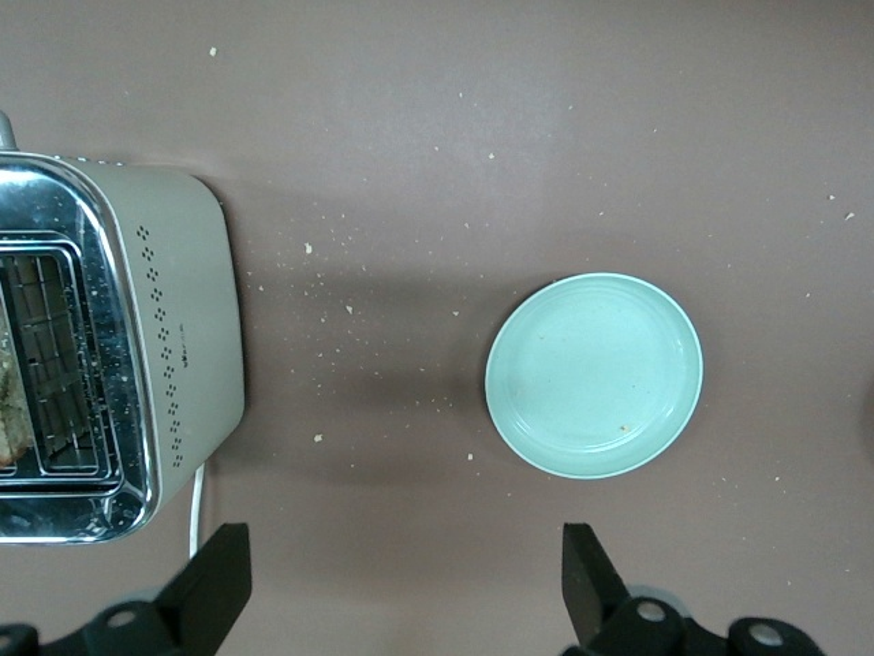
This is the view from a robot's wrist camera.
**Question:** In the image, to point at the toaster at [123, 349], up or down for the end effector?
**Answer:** Up

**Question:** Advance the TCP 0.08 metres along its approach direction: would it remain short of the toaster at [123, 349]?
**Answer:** Yes

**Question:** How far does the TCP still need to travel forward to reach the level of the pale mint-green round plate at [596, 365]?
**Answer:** ~0.338 metres

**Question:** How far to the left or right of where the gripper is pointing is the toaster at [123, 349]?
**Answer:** Left: 0.180 metres

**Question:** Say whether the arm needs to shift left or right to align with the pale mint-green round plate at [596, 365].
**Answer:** Right

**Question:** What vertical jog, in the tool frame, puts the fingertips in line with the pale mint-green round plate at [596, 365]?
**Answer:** Up: 0.003 metres

